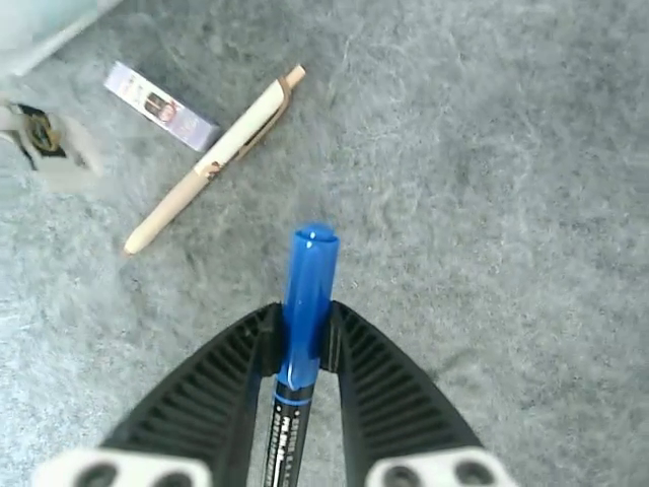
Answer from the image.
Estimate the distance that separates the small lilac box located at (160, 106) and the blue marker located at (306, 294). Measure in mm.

Approx. 174 mm

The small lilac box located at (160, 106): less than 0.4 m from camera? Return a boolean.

True

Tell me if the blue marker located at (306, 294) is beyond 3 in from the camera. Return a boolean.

True

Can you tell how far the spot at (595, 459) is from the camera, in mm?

Approx. 248 mm

